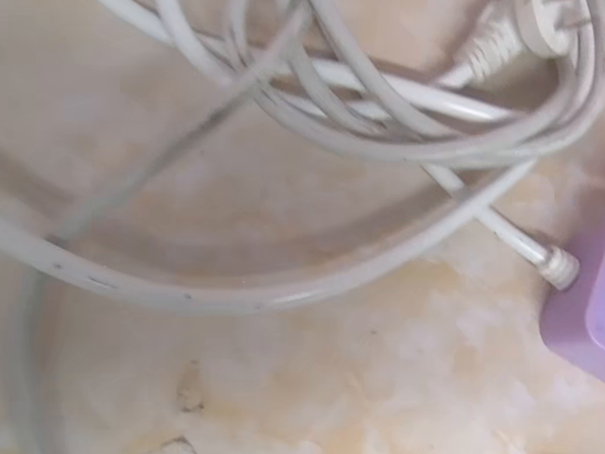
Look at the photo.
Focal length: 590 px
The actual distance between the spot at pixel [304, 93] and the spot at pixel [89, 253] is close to 3 in.
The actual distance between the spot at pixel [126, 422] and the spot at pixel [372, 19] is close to 6 in.
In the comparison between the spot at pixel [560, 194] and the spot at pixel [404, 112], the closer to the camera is the spot at pixel [404, 112].
